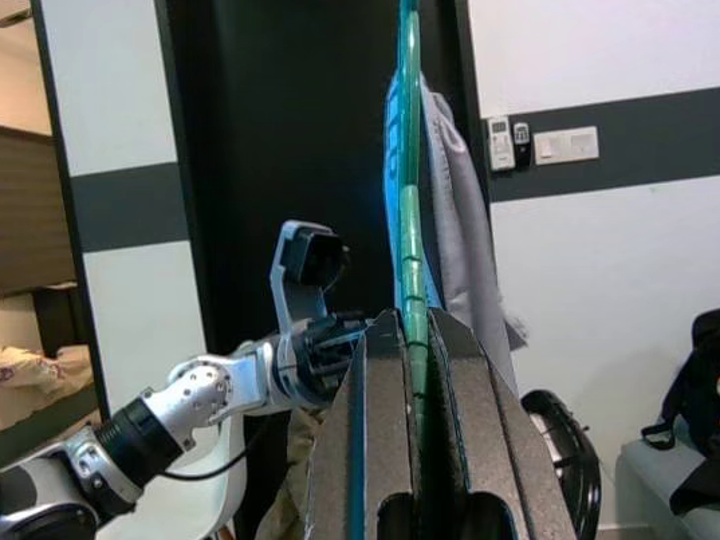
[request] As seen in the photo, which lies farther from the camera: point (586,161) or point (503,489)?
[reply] Point (586,161).
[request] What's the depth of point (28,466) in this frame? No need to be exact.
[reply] 37 centimetres.
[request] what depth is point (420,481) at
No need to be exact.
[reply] 7 centimetres.
